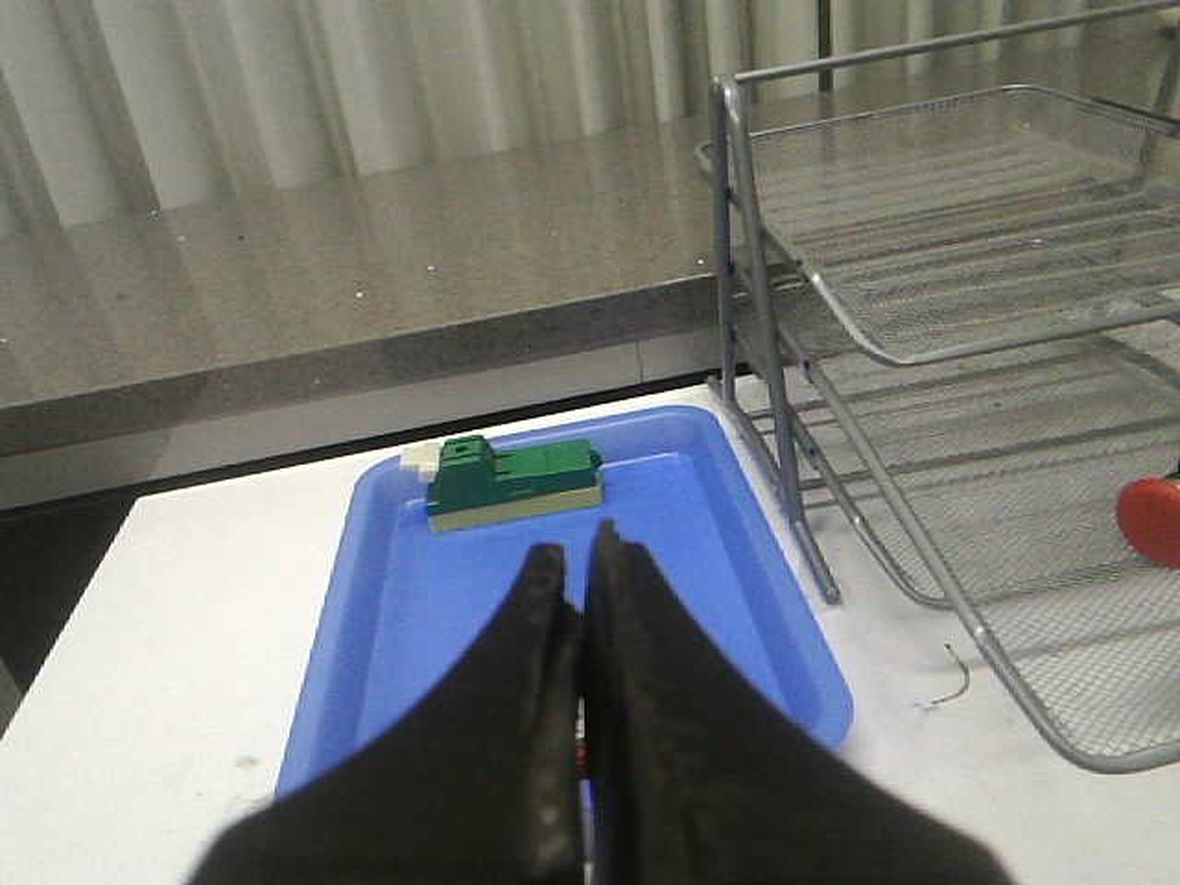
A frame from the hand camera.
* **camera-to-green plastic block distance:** 23.7 inches.
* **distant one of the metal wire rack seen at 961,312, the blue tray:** The blue tray.
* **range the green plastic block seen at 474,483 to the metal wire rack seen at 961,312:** 12.6 inches.
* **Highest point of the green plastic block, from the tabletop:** 1.9 inches.
